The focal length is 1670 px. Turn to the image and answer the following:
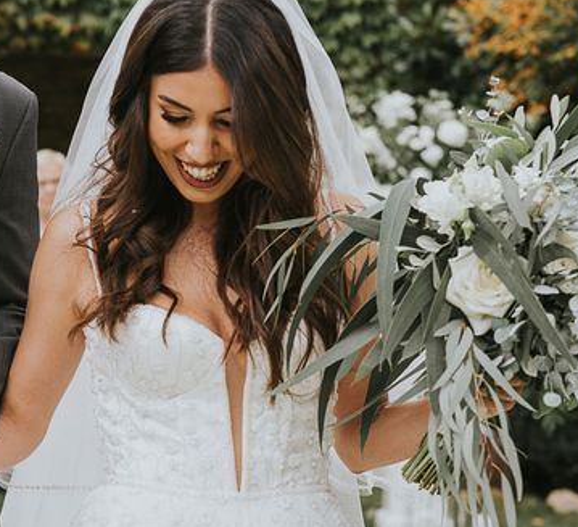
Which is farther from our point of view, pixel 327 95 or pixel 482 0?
pixel 482 0

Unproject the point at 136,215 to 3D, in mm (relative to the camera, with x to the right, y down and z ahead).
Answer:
(-266, -84, 2924)

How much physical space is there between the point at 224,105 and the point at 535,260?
0.61m

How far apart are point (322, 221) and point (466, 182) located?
40 centimetres

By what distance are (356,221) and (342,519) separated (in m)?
0.66

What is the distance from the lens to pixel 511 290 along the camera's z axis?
7.89ft

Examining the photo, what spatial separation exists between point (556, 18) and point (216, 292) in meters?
7.10

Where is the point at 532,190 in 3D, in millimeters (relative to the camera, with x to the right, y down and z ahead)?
(360, -107, 2490)

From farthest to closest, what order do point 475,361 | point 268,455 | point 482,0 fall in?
1. point 482,0
2. point 268,455
3. point 475,361

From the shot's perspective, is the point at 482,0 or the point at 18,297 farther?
the point at 482,0

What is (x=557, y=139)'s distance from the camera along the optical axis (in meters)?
2.62

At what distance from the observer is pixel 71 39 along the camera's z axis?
1228 cm

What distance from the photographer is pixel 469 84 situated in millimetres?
11220

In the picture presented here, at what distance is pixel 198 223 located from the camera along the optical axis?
118 inches

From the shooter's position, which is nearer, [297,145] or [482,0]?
[297,145]

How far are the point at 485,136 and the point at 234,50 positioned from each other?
1.43ft

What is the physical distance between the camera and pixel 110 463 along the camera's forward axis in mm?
2960

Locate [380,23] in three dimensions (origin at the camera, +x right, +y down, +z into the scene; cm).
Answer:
(64, -168, 1182)

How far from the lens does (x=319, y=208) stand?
294 centimetres

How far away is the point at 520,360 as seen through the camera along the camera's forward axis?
97.1 inches

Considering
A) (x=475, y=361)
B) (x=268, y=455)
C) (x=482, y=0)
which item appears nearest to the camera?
(x=475, y=361)

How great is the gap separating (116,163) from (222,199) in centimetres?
20

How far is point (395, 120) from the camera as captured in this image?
29.6ft
